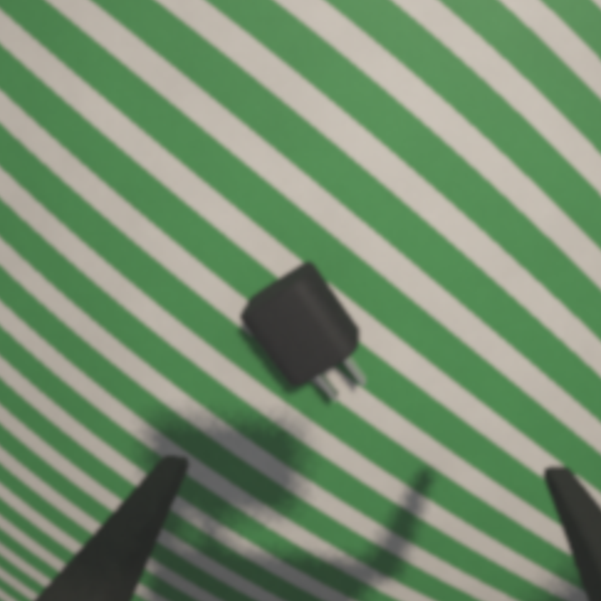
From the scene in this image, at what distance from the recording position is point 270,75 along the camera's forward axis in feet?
0.627

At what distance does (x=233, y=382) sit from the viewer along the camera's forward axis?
0.772 ft

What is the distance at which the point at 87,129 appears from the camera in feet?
0.675

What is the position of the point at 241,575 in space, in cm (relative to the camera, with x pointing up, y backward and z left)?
(-14.7, -27.8, 3.5)

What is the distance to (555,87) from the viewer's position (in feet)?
0.588

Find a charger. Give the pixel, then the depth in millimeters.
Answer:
(302, 327), 195 millimeters

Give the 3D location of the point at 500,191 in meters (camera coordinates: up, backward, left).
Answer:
(0.040, -0.195, -0.074)

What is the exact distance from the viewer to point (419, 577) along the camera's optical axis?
0.266m

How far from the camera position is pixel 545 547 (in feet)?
0.826

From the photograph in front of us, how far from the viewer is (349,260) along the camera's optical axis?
211 mm

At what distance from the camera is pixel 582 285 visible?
0.204 metres
